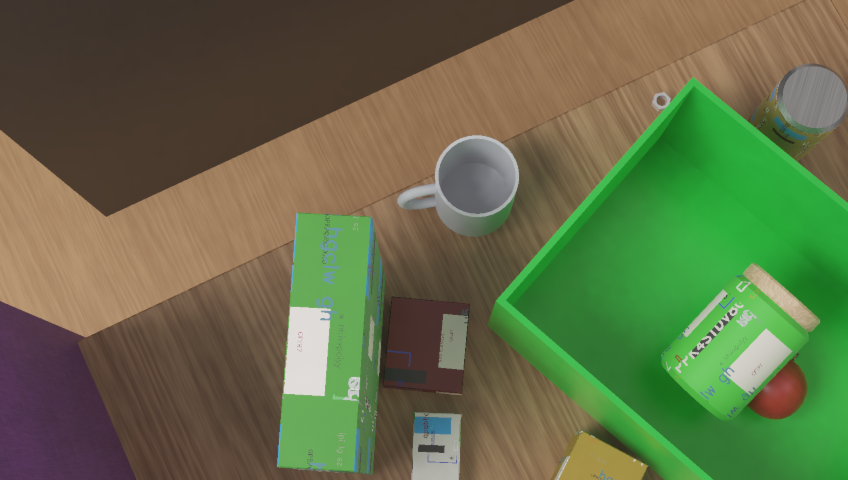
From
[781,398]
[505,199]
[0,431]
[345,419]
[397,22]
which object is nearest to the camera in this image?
[0,431]

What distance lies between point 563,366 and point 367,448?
7.11 inches

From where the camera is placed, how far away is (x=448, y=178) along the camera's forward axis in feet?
4.118

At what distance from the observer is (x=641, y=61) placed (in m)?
1.963

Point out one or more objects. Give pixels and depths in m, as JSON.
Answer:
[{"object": "jar", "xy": [739, 342], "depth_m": 1.099}, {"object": "box", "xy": [426, 345], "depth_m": 1.202}]

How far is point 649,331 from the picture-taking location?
4.024 feet

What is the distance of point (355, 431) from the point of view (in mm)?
926

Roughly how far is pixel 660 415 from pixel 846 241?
23.7 cm

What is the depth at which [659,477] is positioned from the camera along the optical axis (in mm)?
1204

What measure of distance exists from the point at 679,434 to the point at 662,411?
0.027 meters

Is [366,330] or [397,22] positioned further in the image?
[397,22]

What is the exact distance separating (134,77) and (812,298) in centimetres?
79.5

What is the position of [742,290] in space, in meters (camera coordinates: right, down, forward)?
(0.277, 0.044, 1.111)

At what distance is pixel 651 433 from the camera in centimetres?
104.3

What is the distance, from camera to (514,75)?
6.431 feet

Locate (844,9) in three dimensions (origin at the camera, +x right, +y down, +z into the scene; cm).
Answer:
(65.2, -35.8, 197.7)

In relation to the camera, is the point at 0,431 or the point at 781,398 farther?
the point at 781,398

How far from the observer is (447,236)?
1248 mm
